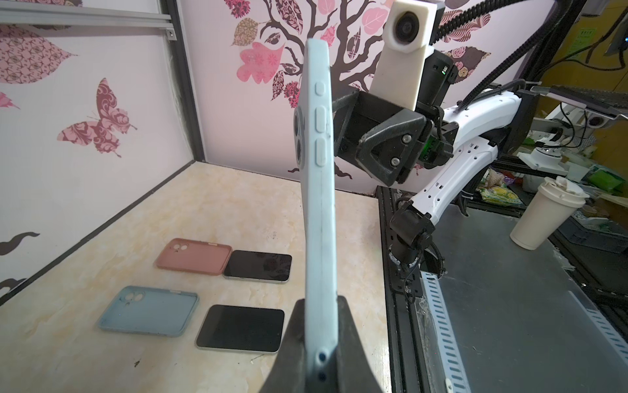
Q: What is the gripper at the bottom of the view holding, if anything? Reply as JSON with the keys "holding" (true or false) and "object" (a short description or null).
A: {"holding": true, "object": "slim light-blue item with side buttons, like a phone case seen edge-on"}
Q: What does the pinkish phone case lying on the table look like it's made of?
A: Silicone or soft plastic
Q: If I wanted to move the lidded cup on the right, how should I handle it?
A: Keep it upright, grip gently
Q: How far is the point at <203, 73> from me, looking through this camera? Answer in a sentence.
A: The point at <203, 73> appears at a camera distance of 75.4 cm.
